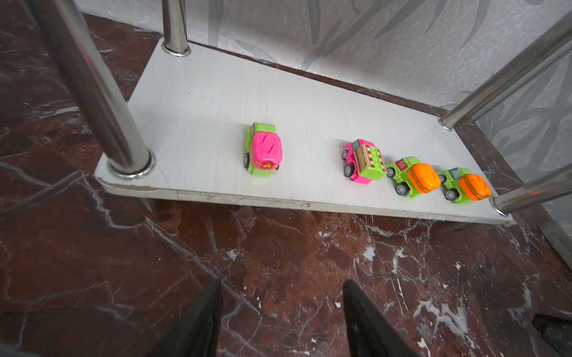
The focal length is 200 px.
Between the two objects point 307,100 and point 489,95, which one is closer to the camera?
point 307,100

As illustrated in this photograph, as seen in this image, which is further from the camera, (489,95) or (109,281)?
(489,95)

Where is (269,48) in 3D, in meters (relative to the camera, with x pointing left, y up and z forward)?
(0.034, 0.260, 0.432)

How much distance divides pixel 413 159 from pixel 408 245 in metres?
0.13

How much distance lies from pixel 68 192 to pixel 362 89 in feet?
1.76

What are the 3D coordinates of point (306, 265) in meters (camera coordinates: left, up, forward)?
(-0.024, -0.093, 0.227)

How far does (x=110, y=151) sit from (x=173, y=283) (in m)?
0.12

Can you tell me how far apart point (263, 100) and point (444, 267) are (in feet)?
1.10

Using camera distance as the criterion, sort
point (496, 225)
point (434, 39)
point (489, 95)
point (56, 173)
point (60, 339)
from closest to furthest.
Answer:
point (60, 339), point (56, 173), point (489, 95), point (496, 225), point (434, 39)

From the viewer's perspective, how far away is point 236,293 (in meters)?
0.19

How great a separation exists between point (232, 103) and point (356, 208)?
0.17 m

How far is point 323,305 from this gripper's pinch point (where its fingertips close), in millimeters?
146

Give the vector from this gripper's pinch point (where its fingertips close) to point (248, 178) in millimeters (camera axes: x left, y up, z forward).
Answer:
(33, 50, 89)

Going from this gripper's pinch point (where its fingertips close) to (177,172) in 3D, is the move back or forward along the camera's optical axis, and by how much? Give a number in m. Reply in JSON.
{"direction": "forward", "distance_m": 0.070}

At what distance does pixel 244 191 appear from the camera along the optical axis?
0.17m

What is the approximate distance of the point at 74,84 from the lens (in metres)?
0.09

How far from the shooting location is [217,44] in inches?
16.21

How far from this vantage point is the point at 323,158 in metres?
0.23

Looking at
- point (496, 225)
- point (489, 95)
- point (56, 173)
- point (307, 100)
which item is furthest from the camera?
point (496, 225)

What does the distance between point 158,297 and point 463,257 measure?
41.1cm

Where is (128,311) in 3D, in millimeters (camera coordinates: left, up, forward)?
(126, -101, 162)

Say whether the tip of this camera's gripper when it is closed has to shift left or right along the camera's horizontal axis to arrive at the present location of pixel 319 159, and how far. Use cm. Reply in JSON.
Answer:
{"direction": "right", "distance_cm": 3.9}

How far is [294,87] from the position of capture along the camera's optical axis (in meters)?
0.28

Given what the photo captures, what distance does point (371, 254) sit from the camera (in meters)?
0.26

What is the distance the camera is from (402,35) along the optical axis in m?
0.45

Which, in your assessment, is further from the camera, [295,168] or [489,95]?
[489,95]

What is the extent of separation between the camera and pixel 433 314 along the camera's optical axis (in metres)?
0.25
